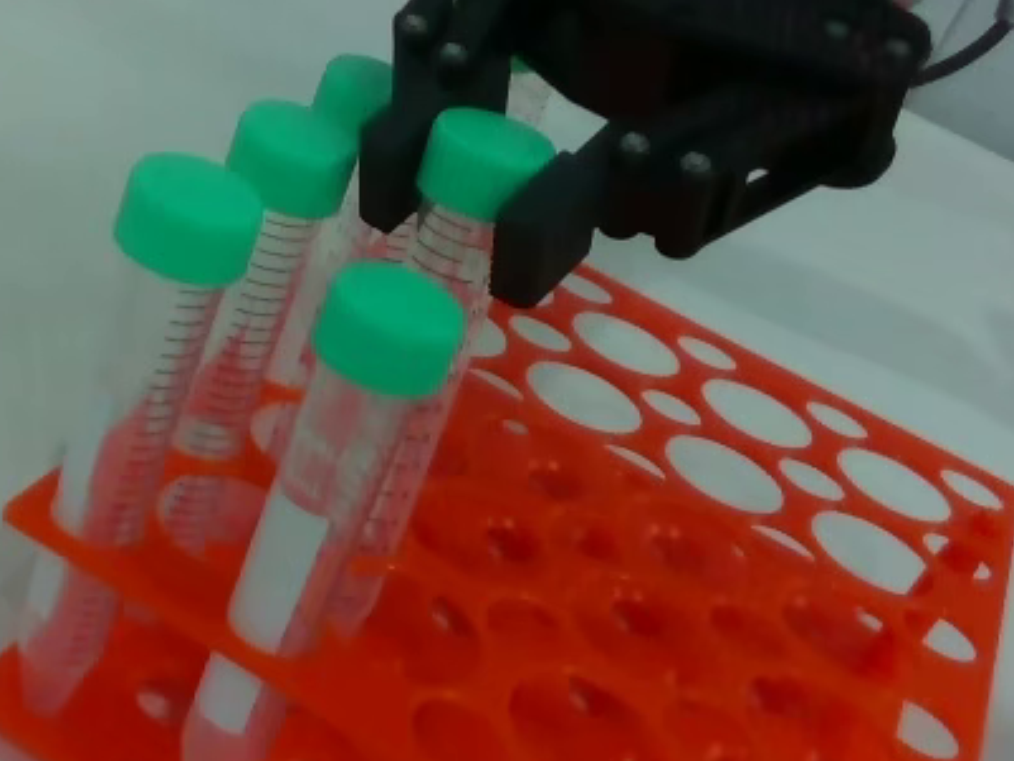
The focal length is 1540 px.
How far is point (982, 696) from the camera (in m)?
0.32
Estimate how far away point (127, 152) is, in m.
0.49
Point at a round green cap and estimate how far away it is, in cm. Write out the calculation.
Pixel: (294, 155)
Opposite edges: (236, 138), (347, 180)
Span in pixels = √((347 - 236)² + (180 - 138)²) = 119 px
Real span ≈ 1.9 cm
Depth = focal length × real span / span in pixels = 1540 × 1.9 / 119 = 24.6 cm
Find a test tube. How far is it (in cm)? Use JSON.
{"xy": [390, 327], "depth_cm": 21.1}
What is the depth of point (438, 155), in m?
0.25
